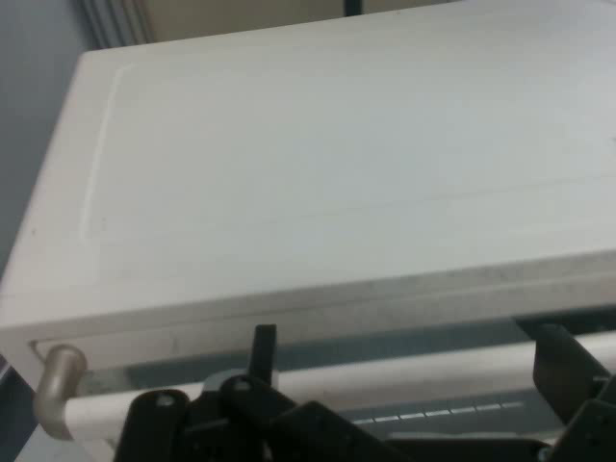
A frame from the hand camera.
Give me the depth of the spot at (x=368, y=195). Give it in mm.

350 mm

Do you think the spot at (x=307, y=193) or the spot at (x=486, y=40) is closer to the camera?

the spot at (x=307, y=193)

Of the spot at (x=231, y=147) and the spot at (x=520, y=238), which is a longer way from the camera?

the spot at (x=231, y=147)

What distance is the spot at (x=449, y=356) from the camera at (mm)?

285 mm

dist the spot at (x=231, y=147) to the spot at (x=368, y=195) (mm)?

106 mm

